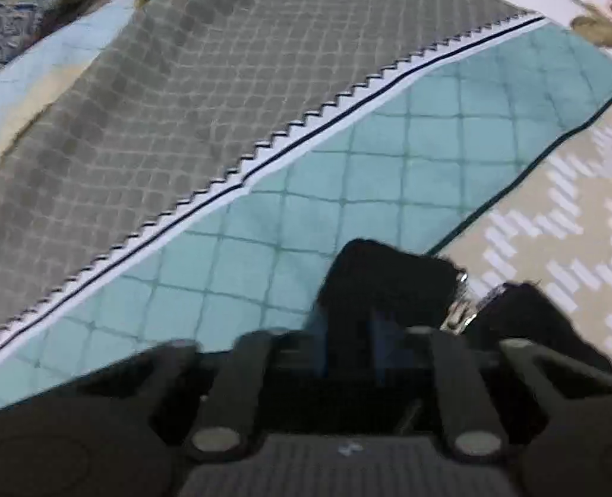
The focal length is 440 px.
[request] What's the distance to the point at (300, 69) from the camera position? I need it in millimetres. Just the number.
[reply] 194
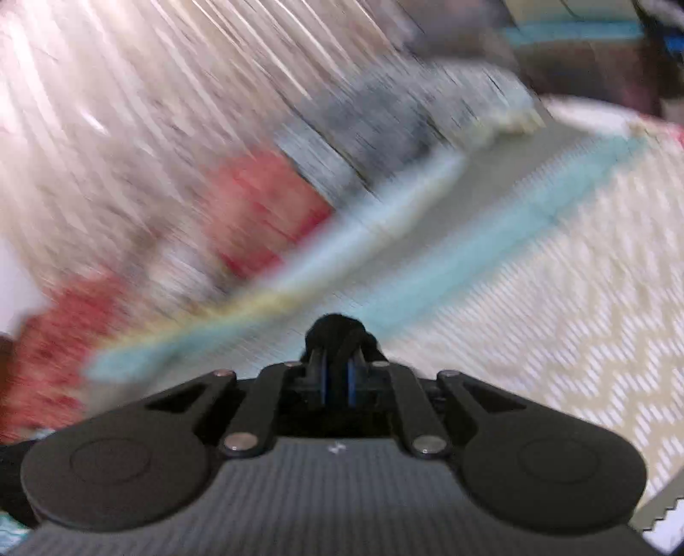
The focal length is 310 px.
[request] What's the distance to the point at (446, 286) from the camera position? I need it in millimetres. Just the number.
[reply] 313
